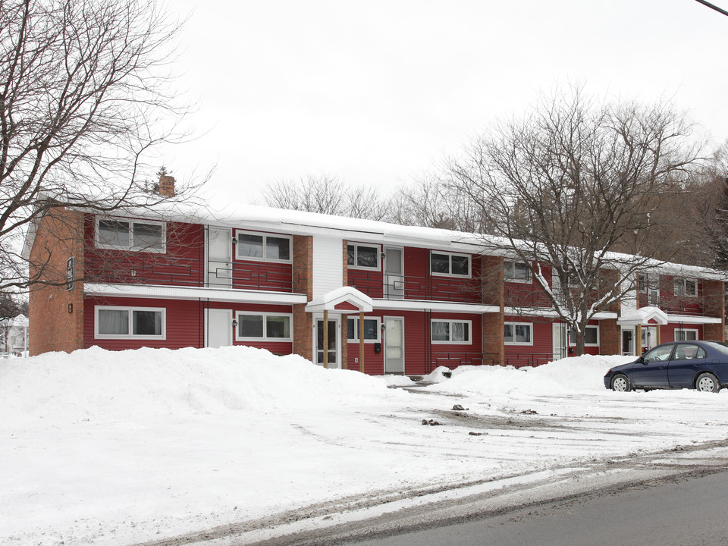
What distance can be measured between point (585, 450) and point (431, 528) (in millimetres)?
4525

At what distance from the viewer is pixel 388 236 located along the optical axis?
2769 centimetres

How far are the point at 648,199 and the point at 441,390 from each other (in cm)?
1318

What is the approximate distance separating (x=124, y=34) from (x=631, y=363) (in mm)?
15292

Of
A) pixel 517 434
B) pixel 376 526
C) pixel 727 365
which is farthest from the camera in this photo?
pixel 727 365

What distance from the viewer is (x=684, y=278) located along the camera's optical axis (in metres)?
37.1

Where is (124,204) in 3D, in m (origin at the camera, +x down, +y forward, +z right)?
(-1.48, 15.88, -5.18)

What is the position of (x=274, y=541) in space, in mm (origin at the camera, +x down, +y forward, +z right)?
(2229, 6061, -745)

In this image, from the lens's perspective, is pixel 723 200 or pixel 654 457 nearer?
pixel 654 457

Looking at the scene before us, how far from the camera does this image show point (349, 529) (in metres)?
6.36

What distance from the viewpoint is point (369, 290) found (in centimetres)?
2880

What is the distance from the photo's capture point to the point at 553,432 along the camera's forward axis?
12.0m

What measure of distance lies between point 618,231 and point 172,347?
1668 centimetres

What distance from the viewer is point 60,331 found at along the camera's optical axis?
24480 mm

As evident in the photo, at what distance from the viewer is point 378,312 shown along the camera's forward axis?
29213 mm

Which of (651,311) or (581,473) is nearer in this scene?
(581,473)

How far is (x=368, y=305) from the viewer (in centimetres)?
2608

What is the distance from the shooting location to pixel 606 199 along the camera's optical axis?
86.0 feet

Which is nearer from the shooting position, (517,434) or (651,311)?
(517,434)

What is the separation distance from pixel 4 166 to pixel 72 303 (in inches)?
349

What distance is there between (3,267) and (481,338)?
2023 cm

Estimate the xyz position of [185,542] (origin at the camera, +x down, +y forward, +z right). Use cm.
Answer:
(224, 608, -148)

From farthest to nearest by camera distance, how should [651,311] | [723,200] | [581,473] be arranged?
[723,200], [651,311], [581,473]
